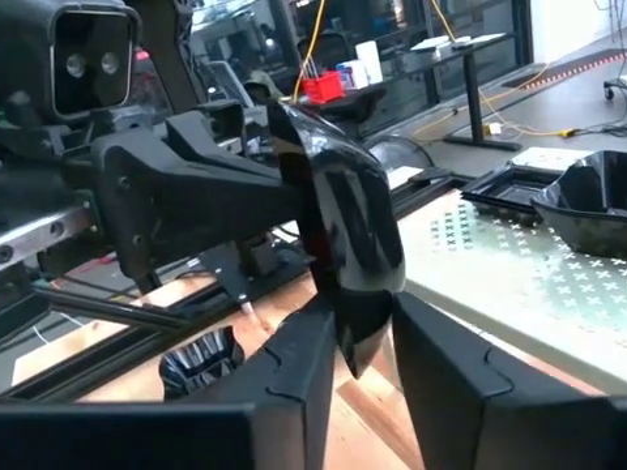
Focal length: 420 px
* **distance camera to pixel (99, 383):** 521mm
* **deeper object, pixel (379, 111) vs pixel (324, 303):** pixel (379, 111)
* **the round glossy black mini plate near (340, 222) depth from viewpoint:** 100mm
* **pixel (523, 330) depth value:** 206mm
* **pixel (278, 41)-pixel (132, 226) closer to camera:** pixel (132, 226)
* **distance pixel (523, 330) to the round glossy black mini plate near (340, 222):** 153mm
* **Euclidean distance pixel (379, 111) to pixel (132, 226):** 4158mm
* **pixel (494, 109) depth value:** 3932mm
